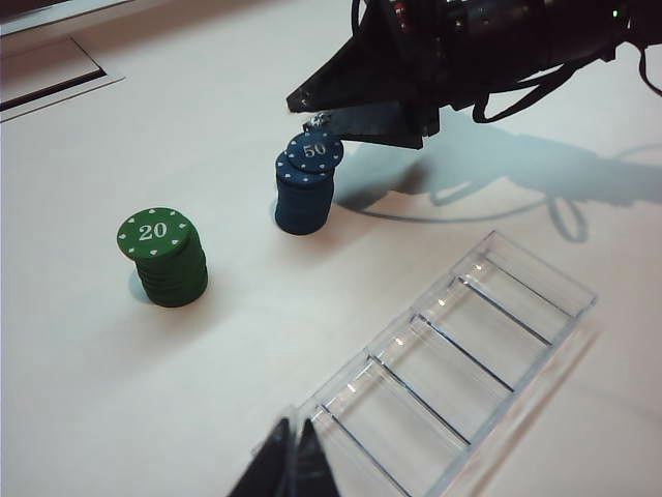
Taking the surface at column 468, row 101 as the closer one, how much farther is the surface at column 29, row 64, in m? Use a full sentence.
The camera's distance to the surface at column 29, row 64 is greater than its distance to the surface at column 468, row 101 by 0.167 meters.

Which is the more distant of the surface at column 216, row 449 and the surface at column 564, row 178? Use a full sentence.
As for the surface at column 216, row 449 and the surface at column 564, row 178, the farther away is the surface at column 564, row 178.

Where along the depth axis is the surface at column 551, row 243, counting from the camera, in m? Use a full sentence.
From the viewpoint of this photo, the surface at column 551, row 243 is 0.338 meters away.

